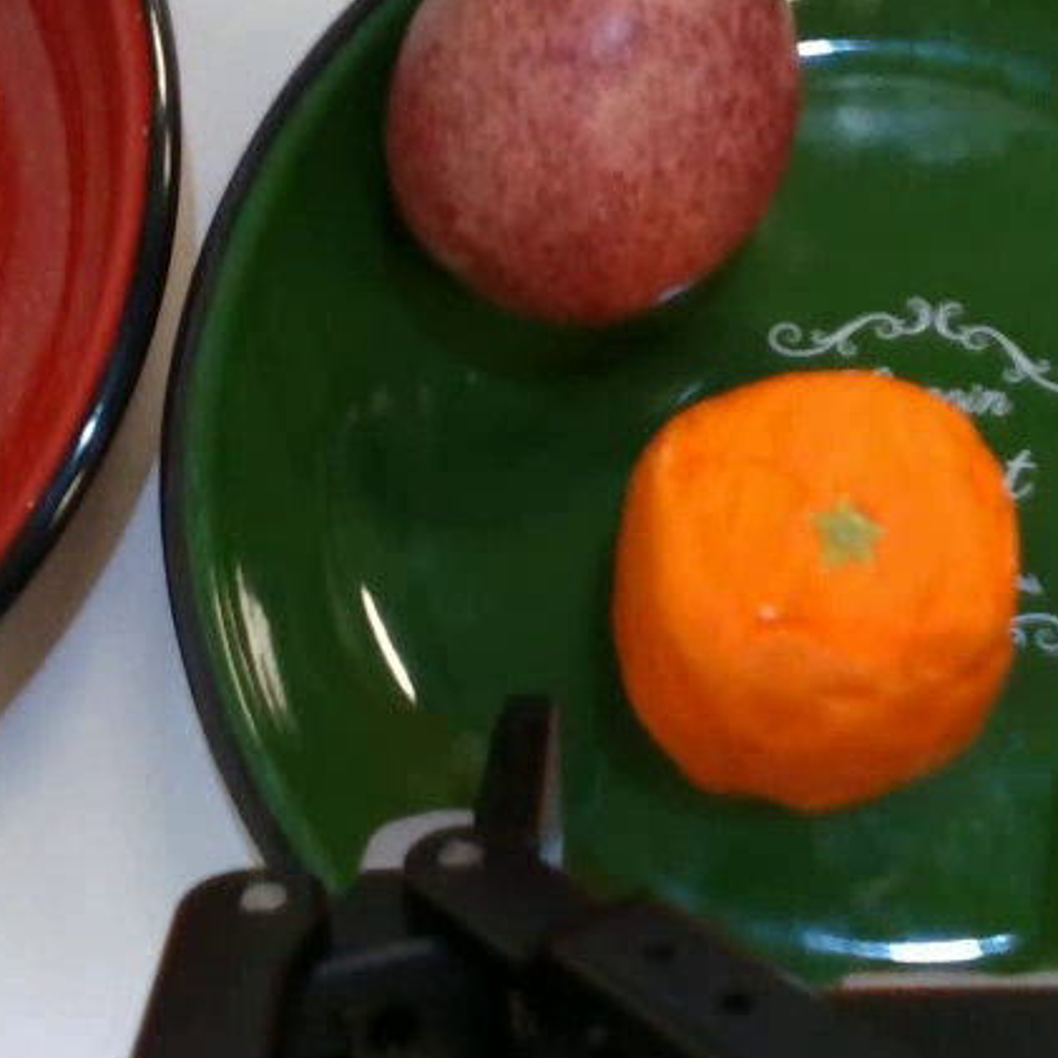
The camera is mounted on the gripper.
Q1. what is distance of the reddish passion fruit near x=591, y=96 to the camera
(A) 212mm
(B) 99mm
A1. A

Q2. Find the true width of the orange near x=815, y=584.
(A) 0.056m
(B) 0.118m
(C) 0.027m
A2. A

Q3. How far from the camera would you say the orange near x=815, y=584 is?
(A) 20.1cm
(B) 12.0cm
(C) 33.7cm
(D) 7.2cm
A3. A

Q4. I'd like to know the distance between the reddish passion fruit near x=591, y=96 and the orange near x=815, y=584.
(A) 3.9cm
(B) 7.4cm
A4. B

